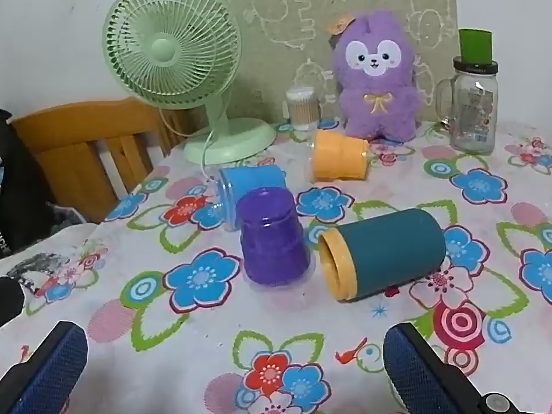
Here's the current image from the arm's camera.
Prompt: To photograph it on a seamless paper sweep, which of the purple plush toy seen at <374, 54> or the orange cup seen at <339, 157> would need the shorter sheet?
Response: The orange cup.

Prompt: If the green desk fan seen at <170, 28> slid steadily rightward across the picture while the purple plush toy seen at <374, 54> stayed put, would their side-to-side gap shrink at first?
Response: Yes.

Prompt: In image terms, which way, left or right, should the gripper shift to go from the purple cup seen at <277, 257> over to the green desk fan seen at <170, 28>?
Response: Left.

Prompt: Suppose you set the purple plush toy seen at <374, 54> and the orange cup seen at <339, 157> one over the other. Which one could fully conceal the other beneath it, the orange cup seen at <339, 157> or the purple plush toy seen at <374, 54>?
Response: The purple plush toy.

